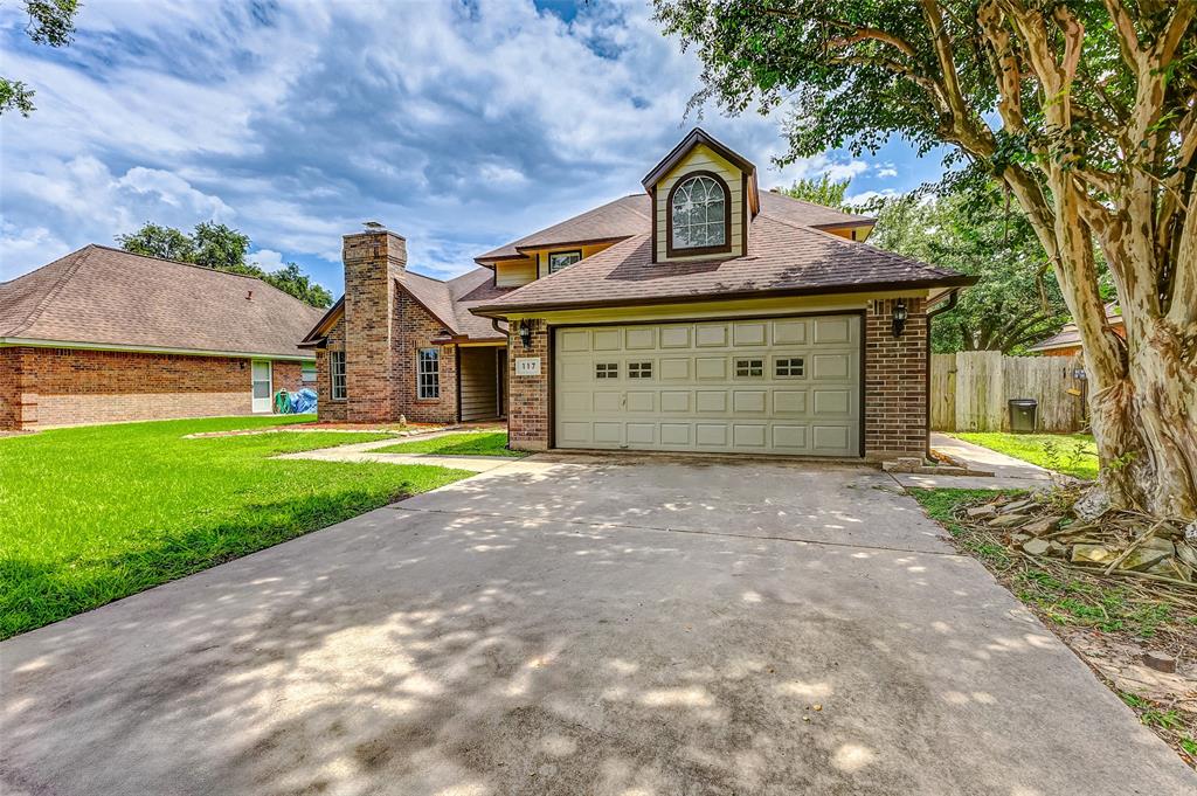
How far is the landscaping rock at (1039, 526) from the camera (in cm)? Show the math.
Edges: (1022, 530), (1061, 518)
Real size: about 35.8 cm
Size in the image = sqrt((1061 - 1022)^2 + (530 - 518)^2) = 41 px
Focal length: about 510 px
Depth = focal length * real size / size in the image = 510 * 35.8 / 41 = 445.3 cm
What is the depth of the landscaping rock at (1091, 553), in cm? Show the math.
Edges: (1071, 552), (1117, 554)
Real size: about 34.9 cm
Size in the image = sqrt((1117 - 1071)^2 + (554 - 552)^2) = 46 px
Depth = focal length * real size / size in the image = 510 * 34.9 / 46 = 386.9 cm
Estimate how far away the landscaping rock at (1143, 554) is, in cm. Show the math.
Edges: (1120, 569), (1170, 541)
Real size: about 41.9 cm
Size in the image = sqrt((1170 - 1120)^2 + (569 - 541)^2) = 57 px
Depth = focal length * real size / size in the image = 510 * 41.9 / 57 = 374.9 cm
